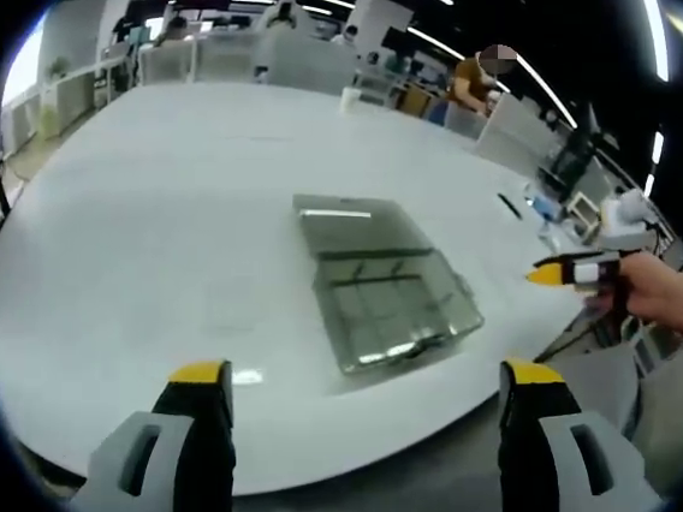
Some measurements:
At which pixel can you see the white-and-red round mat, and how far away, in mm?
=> This image doesn't seem to have a white-and-red round mat in it.
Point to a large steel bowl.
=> I can't answer that: there isn't a large steel bowl in the photo.
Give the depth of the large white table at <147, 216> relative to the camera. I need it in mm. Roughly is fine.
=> 268 millimetres.
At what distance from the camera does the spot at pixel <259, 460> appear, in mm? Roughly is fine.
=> 145 millimetres.
